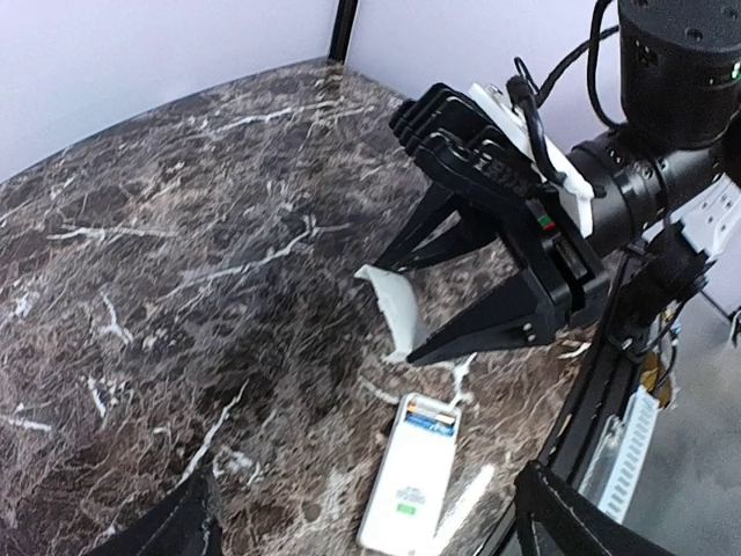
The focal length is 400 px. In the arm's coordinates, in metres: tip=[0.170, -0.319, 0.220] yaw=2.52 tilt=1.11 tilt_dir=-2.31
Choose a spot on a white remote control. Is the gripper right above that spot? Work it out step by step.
White remote control: at (405, 506)
Spot straight below the gripper: (305, 527)
Gap right in the picture ≈ 0.073 m
Gap up in the picture ≈ 0.017 m
Picture right, in the arm's axes = (cos(yaw), sin(yaw)) = (cos(2.52), sin(2.52)) = (-0.813, 0.582)
Picture up, in the arm's axes = (-sin(yaw), cos(yaw)) = (-0.582, -0.813)
Move = gap right · picture right + gap up · picture up = 0.073 · (-0.813, 0.582) + 0.017 · (-0.582, -0.813) = (-0.069, 0.029) m
Target = tip + move = (0.170, -0.319) + (-0.069, 0.029) = (0.101, -0.290) m
Distance to move = √((-0.069)² + 0.029²) = 0.075 m
Lined up (within 0.02 m)? 0.075 ≥ 0.02, so no
